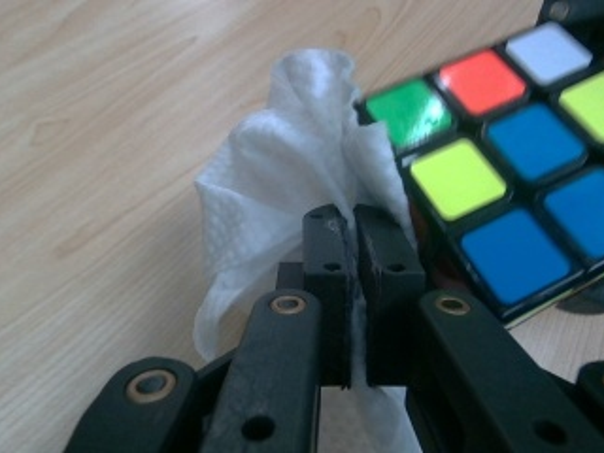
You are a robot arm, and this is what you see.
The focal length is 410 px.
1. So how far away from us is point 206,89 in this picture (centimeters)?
Around 23 centimeters.
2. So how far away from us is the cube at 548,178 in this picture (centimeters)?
Around 9 centimeters.
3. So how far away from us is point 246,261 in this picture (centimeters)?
Around 11 centimeters.
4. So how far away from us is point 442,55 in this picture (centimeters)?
Around 28 centimeters.
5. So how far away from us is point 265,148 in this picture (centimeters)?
Around 11 centimeters.
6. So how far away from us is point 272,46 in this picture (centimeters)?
Around 26 centimeters.
